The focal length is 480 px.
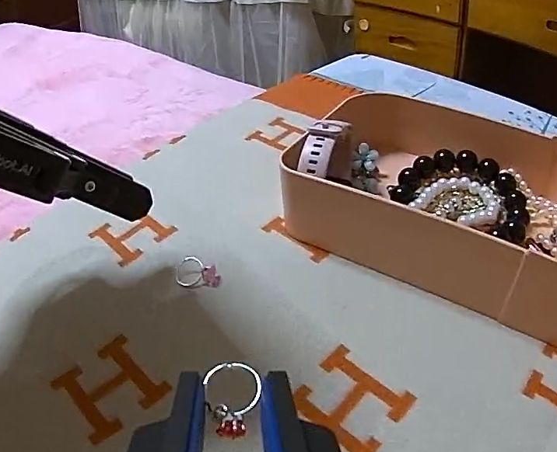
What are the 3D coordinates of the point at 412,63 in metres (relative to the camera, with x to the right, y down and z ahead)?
(0.364, -0.437, 1.191)

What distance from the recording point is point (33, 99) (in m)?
0.852

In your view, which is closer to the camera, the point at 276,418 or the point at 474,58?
the point at 276,418

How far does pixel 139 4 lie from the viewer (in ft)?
5.557

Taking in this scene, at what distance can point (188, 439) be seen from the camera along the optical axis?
0.089 metres

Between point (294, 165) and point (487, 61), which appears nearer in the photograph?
point (294, 165)

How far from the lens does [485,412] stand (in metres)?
0.184

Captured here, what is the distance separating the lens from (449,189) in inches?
11.07

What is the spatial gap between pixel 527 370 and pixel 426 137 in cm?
18.7

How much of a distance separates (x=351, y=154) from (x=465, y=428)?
177 mm

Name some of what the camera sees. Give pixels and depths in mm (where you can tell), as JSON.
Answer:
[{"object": "blanket", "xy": [464, 425], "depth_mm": 180}, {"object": "red-charm ring", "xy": [230, 394]}]

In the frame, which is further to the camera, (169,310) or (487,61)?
(487,61)

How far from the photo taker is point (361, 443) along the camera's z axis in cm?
17.8

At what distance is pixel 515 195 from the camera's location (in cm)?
27.0

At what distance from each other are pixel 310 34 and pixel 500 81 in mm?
551

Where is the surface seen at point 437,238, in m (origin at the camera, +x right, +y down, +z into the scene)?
(0.077, 0.005, 0.220)

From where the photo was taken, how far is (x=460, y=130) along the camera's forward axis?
31.3cm

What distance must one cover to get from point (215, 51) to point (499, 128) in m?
1.405
